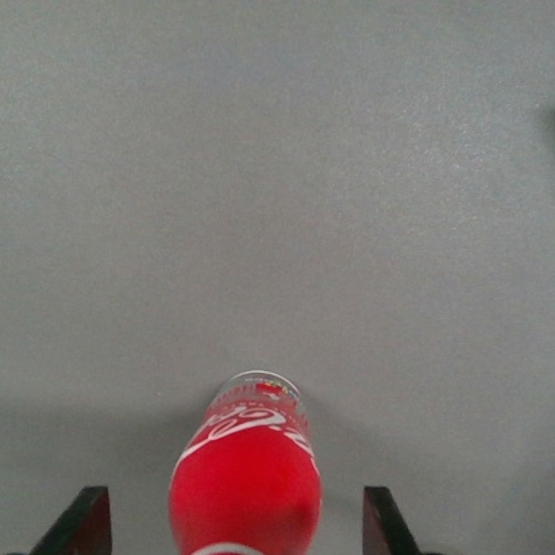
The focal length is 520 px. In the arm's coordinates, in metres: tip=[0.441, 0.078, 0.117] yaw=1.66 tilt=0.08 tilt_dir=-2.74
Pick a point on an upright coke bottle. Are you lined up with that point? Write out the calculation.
Upright coke bottle: pixel (246, 501)
Spot straight below the gripper: (230, 503)
Offset right in the image ≈ 0.005 m
Offset up in the image ≈ 0.005 m
Image right, in the arm's axes = (cos(yaw), sin(yaw)) = (cos(1.66), sin(1.66)) = (-0.089, 0.996)
Image up, in the arm's axes = (-sin(yaw), cos(yaw)) = (-0.996, -0.089)
Move = offset right × image right + offset up × image up = 0.005 × (-0.089, 0.996) + 0.005 × (-0.996, -0.089) = (-0.005, 0.005) m
Target = tip + move = (0.441, 0.078) + (-0.005, 0.005) = (0.436, 0.083) m
Distance to move = √((-0.005)² + 0.005²) = 0.007 m
Lined up (within 0.02 m)? 0.007 < 0.02, so yes
